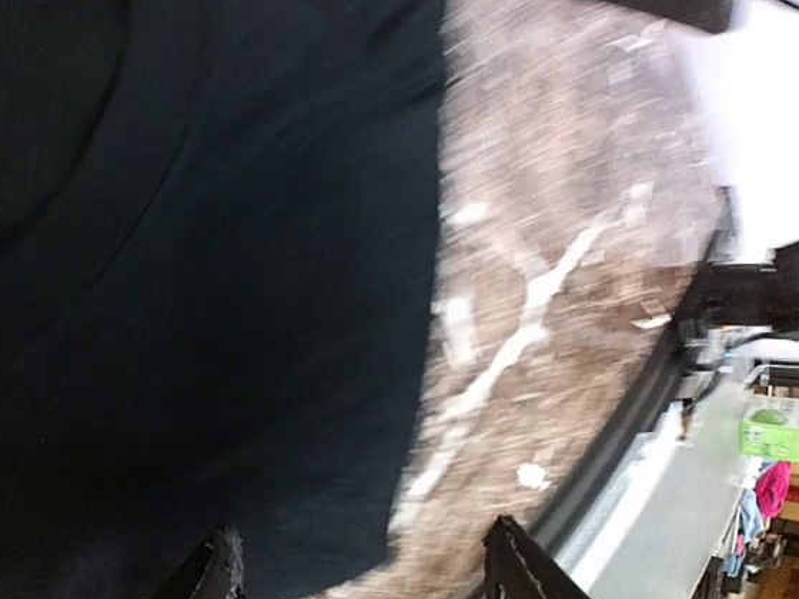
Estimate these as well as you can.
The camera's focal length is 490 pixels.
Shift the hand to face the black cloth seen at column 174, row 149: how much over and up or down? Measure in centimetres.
5.8 cm left and 6.8 cm up
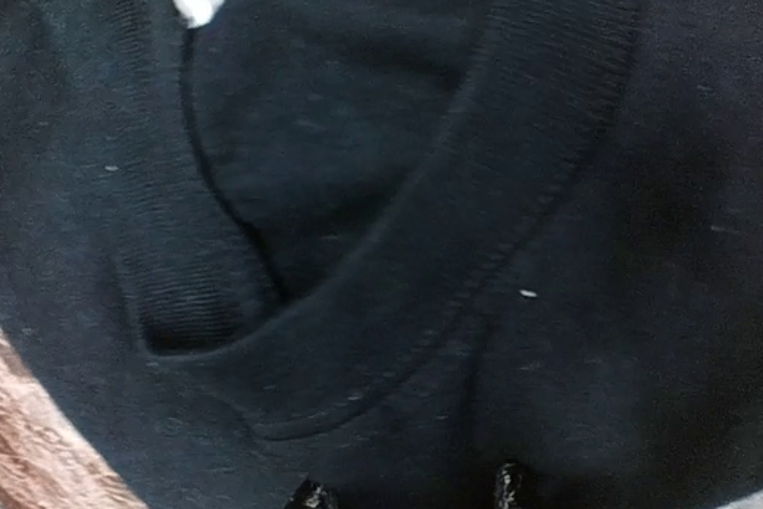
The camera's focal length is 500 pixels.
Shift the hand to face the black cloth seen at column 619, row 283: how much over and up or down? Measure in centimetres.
3.2 cm right and 4.7 cm up
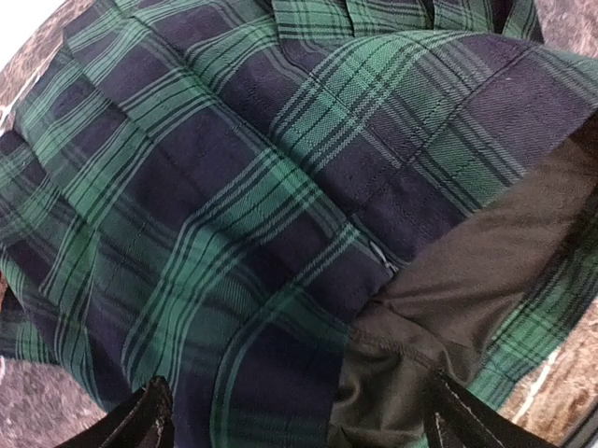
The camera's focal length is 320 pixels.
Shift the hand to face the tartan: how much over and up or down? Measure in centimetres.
3.9 cm left and 4.6 cm up
